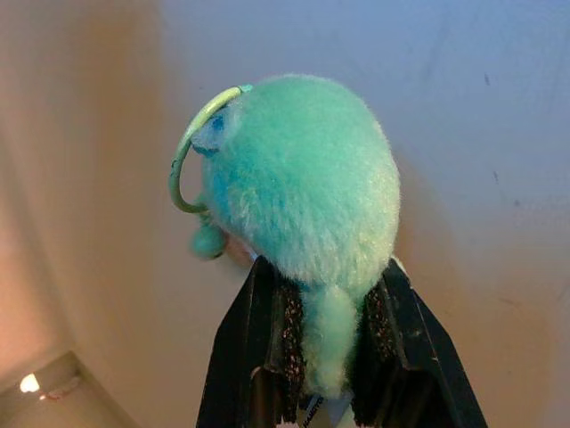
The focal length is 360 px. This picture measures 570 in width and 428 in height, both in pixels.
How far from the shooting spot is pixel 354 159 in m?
0.076

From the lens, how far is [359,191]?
75 millimetres

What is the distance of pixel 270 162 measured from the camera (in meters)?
0.076

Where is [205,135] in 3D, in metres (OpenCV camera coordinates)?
(-0.019, -0.017, 0.086)

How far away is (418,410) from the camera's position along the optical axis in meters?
0.068

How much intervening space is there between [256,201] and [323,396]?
0.044 m

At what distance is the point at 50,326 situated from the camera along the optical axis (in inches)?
32.97

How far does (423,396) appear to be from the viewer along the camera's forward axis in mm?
67

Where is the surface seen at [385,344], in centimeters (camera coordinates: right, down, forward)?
(1.9, 2.6, 7.0)

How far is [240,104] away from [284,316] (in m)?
0.049

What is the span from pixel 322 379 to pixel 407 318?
0.88 inches

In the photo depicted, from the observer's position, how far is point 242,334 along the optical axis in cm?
6.8

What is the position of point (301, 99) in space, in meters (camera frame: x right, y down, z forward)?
(0.004, -0.025, 0.082)

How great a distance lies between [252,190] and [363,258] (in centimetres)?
2.7

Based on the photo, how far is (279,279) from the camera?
0.250 feet

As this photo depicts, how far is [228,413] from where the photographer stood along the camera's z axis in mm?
61
